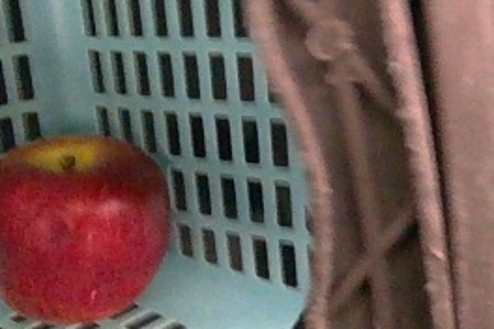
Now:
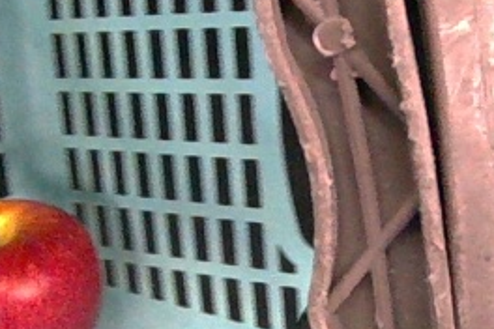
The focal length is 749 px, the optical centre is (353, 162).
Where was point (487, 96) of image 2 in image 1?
moved
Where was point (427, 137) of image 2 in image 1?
moved
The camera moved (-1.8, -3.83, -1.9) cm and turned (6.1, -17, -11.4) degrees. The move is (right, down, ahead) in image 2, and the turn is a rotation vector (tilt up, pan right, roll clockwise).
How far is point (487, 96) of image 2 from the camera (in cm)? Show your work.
Same point in image 1: it moved, so can't triangulate
Depth: about 7.1 cm
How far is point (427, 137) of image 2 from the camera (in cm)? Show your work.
Same point in image 1: it moved, so can't triangulate
Depth: about 7.1 cm
